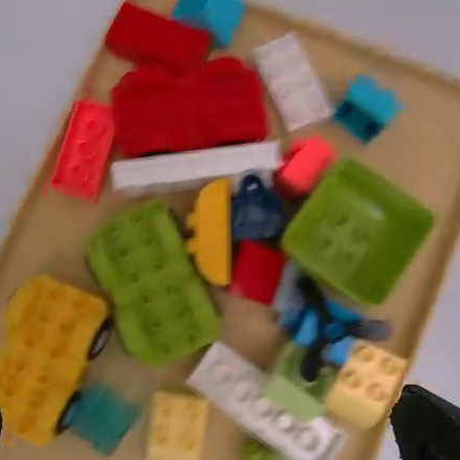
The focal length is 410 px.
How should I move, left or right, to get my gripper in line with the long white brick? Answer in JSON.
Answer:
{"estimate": "right"}
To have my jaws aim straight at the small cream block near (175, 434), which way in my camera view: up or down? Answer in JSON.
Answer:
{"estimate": "down"}
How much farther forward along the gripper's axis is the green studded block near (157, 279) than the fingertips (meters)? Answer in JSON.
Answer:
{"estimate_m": 0.155}
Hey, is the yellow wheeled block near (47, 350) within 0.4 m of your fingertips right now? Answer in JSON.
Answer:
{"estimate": true}
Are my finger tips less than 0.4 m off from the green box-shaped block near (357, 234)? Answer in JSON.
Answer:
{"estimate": true}
